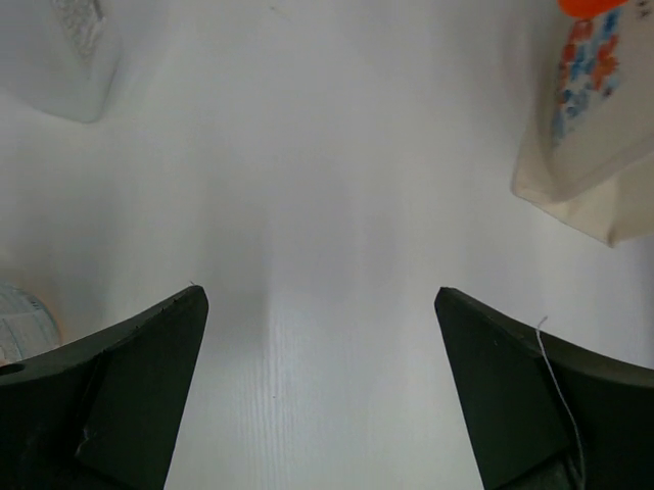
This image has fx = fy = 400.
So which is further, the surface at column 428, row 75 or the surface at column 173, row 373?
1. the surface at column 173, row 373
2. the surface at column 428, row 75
2. the surface at column 428, row 75
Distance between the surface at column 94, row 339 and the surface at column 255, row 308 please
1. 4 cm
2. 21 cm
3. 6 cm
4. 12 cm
2. 21 cm
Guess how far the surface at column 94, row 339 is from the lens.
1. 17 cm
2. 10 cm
2. 10 cm
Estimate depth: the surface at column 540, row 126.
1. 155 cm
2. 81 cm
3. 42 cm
3. 42 cm
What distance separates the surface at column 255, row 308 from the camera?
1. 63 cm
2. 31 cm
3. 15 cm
2. 31 cm
